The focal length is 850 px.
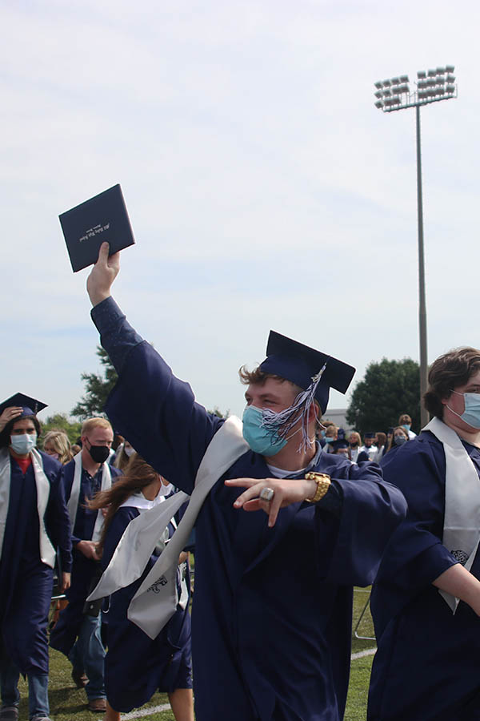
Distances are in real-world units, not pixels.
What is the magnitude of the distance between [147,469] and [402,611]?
8.27ft

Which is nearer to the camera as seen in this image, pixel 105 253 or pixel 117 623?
pixel 105 253

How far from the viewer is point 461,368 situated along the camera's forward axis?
3834mm

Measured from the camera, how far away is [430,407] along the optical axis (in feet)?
12.9

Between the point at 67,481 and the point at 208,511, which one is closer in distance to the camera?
the point at 208,511

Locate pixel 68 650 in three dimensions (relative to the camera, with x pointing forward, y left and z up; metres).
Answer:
(7.01, 1.42, -2.40)

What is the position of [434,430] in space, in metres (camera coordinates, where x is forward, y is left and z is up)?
(3.78, -0.87, -0.31)

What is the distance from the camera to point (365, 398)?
59.9m

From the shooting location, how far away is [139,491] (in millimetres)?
5703

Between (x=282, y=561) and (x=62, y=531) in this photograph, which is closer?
(x=282, y=561)

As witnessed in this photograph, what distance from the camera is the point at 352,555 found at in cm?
271

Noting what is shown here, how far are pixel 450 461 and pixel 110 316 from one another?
157 cm

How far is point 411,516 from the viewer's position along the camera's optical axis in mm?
3492

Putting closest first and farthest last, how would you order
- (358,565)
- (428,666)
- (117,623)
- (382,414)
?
(358,565) → (428,666) → (117,623) → (382,414)

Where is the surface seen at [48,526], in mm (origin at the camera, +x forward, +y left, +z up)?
(6582, 1489, -1290)

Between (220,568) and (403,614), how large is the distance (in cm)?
97

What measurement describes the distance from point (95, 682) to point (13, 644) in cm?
92

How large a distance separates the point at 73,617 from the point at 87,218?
187 inches

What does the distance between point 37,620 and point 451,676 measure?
3.55 metres

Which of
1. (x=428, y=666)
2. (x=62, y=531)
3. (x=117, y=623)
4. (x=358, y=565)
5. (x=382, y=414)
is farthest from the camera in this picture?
(x=382, y=414)

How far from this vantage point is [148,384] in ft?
10.00

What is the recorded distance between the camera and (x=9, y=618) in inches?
240

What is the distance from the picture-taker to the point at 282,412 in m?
3.08
